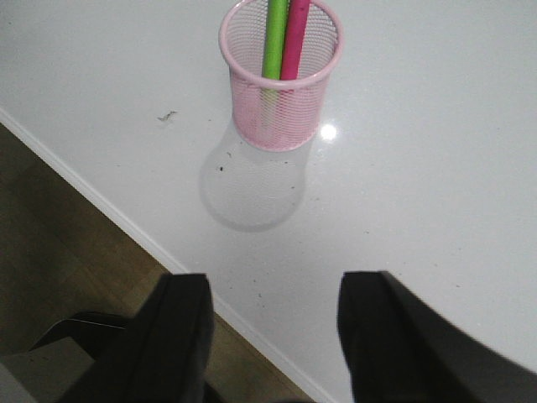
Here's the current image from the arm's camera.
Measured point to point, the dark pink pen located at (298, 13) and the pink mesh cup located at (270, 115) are 3.0 inches apart.
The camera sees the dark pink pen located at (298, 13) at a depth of 12.1 inches.
